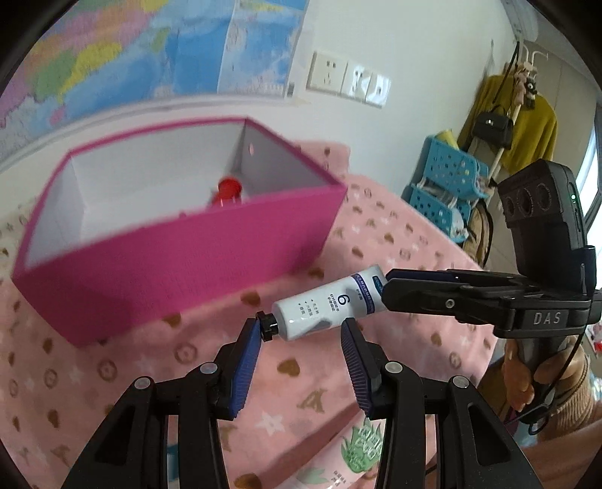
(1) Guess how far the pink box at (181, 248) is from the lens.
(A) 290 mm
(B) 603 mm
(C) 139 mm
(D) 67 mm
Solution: C
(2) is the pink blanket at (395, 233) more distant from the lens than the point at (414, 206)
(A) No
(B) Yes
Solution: A
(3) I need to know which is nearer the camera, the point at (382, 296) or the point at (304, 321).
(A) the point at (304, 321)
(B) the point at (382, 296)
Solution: A
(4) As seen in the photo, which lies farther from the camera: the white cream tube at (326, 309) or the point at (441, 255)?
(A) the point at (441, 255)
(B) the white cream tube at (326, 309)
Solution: A
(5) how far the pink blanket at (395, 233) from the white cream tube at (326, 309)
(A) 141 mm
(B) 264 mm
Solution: B
